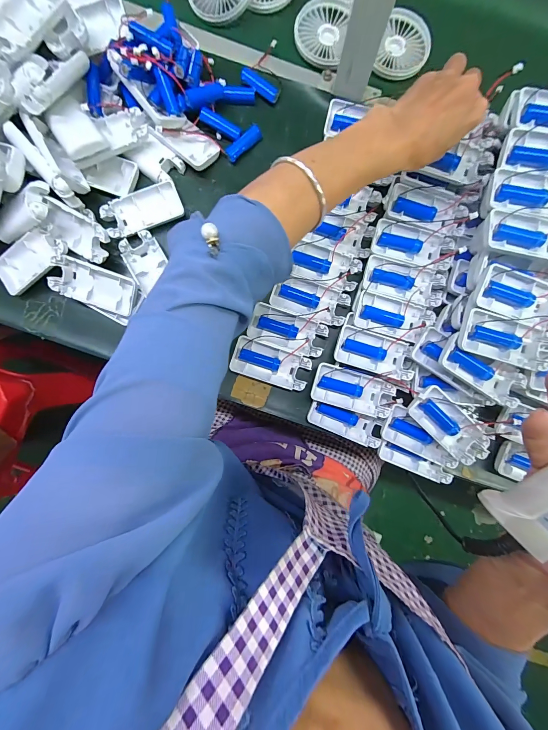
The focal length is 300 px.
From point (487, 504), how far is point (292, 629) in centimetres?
13.8

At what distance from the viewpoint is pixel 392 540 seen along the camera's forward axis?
103.4 centimetres

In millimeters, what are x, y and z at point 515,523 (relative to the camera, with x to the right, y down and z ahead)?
(144, 94, 176)

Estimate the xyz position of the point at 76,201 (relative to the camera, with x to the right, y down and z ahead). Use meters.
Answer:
(-0.226, -0.187, 0.339)

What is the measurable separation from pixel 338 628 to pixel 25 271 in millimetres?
462

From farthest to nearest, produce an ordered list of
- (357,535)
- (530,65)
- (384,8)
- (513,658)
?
1. (530,65)
2. (384,8)
3. (513,658)
4. (357,535)

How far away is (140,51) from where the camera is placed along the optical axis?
31.2 centimetres

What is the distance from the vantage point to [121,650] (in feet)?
0.347

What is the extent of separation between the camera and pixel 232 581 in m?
0.169

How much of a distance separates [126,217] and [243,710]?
43.9 centimetres

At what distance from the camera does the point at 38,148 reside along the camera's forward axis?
12.16 inches

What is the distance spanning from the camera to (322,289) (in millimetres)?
366

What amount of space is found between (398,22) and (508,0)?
19.7 cm

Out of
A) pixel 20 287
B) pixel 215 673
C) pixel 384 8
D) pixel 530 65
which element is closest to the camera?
pixel 215 673

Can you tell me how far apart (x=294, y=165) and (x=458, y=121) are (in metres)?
0.174

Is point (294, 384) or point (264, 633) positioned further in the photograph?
point (294, 384)

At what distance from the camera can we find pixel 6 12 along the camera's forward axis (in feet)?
0.976

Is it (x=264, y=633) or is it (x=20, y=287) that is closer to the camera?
(x=264, y=633)

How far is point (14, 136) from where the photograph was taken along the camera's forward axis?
30.6 centimetres

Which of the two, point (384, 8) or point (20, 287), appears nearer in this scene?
point (384, 8)

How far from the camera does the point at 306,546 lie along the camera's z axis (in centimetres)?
18.6

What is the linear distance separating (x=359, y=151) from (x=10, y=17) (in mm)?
384

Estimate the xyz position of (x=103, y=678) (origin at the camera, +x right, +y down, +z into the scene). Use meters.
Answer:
(-0.058, 0.108, 0.102)
